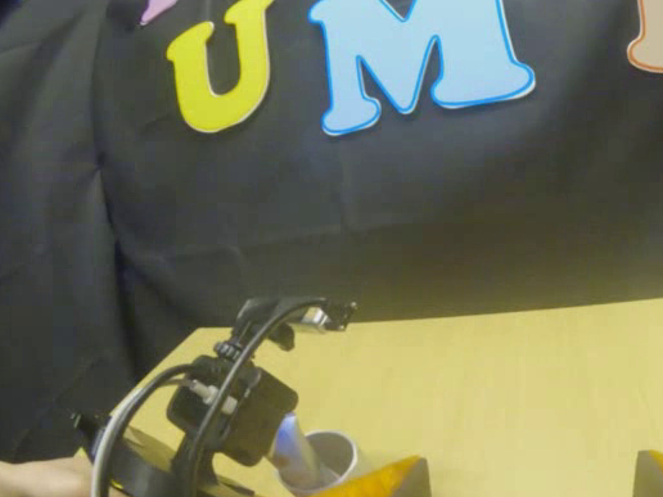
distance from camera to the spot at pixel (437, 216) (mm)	638
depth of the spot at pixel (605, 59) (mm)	423
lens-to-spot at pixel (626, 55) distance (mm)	405
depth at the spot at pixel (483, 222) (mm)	601
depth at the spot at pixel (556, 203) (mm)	533
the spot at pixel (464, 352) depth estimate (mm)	550
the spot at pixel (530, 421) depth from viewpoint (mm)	373
